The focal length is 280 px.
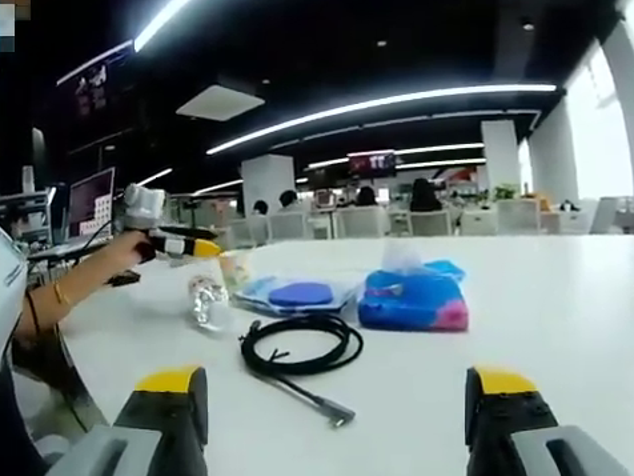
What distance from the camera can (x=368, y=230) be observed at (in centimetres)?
297.7

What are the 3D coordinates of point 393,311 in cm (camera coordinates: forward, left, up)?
(32.8, -9.3, -8.9)

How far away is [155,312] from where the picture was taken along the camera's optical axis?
455 mm

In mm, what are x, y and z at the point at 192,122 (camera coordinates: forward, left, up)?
(4237, 2145, 1996)

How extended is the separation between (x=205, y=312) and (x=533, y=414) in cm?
36.3

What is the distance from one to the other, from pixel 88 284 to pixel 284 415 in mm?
365

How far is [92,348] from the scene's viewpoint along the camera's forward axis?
0.285m

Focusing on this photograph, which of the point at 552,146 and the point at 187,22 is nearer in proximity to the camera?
the point at 187,22

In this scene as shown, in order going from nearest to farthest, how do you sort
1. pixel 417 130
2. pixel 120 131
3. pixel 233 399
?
pixel 233 399
pixel 120 131
pixel 417 130

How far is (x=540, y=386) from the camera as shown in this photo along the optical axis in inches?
6.12

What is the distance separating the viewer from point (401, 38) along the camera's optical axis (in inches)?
100.37

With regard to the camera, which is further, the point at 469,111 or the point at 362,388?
the point at 469,111

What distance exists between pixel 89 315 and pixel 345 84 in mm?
4201

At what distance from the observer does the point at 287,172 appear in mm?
5236

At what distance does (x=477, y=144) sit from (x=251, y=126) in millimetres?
4231

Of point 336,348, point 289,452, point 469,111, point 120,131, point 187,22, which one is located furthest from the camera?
point 469,111

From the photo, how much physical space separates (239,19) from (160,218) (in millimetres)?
2779

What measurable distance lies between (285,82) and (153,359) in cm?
403.1

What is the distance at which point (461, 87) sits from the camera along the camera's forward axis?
11.170 feet

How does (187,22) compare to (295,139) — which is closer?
(187,22)

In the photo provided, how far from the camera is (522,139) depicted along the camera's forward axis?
13.112 feet

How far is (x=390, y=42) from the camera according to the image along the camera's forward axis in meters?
2.644

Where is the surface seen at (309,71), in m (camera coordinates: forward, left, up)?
(3.323, 0.113, 2.233)
